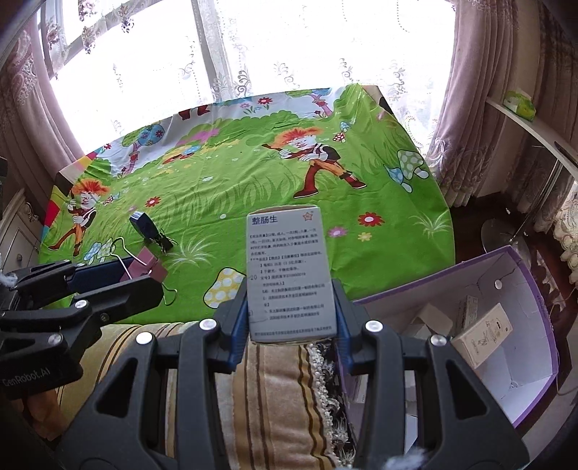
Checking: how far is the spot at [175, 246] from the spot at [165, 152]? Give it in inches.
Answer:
15.9 inches
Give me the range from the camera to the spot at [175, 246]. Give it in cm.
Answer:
30.1 centimeters
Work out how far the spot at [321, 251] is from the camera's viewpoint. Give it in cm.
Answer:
10.4 centimeters
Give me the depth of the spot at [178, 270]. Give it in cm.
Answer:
27.2 centimeters
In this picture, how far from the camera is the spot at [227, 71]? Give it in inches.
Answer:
22.6 inches
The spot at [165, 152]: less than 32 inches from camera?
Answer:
yes
